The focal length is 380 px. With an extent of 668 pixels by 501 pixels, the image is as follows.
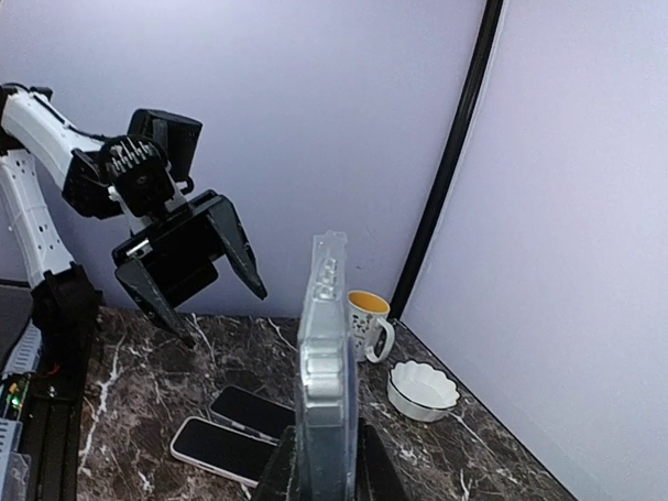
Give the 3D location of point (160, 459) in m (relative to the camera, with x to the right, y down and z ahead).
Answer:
(-0.212, 0.257, 0.380)

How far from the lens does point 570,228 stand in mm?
603

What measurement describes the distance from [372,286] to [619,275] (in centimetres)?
59.2

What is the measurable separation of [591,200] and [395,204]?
451mm

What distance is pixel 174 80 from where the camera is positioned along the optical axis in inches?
22.53

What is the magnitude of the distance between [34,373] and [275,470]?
0.552 m

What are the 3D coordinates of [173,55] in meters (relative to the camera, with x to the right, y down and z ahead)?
(-0.277, -0.337, 0.552)

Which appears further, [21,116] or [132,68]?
[132,68]

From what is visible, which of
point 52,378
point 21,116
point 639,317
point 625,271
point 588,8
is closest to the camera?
point 21,116

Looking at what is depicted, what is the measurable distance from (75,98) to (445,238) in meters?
0.848

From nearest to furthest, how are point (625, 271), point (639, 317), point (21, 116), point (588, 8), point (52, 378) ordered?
1. point (21, 116)
2. point (52, 378)
3. point (639, 317)
4. point (625, 271)
5. point (588, 8)

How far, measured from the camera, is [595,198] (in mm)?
558

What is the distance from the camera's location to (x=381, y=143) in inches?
31.55

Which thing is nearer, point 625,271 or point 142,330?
point 625,271

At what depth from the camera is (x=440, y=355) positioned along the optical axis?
858 mm

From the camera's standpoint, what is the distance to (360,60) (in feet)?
2.298

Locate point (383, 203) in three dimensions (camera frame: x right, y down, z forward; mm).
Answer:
(115, -110, 869)

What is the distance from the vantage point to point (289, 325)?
30.80 inches

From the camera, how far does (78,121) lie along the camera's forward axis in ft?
1.715

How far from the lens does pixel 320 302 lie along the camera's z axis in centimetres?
8.0

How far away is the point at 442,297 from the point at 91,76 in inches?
34.41

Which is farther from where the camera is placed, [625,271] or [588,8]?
[588,8]

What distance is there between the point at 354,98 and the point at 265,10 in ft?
0.839
